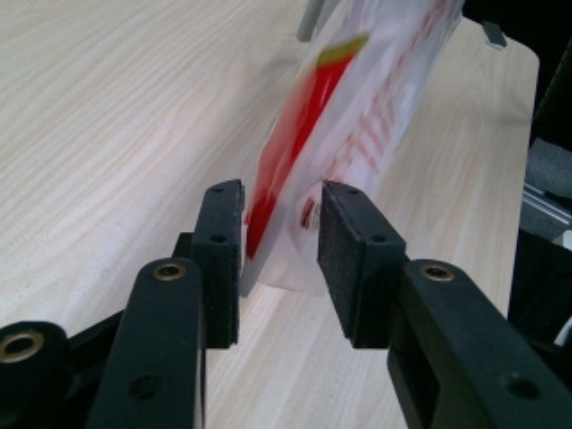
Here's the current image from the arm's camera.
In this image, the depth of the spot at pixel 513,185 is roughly 0.338 m.
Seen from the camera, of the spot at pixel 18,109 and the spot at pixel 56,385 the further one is the spot at pixel 18,109.
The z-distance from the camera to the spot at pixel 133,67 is 0.302 m.
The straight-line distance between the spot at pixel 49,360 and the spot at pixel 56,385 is 0.004 m.
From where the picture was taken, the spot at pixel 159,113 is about 0.282 m away.
